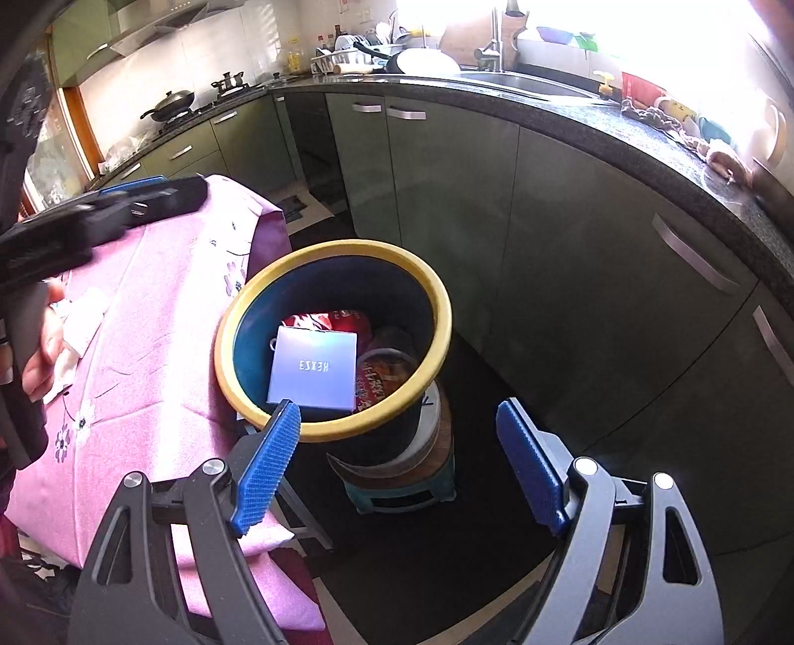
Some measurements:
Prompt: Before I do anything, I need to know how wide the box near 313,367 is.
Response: About 7.9 cm.

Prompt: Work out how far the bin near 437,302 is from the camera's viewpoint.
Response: About 27.7 cm.

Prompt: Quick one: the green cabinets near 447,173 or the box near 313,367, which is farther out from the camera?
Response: The green cabinets.

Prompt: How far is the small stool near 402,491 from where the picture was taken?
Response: About 51.3 cm.

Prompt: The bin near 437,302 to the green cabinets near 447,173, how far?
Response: About 44.1 cm.

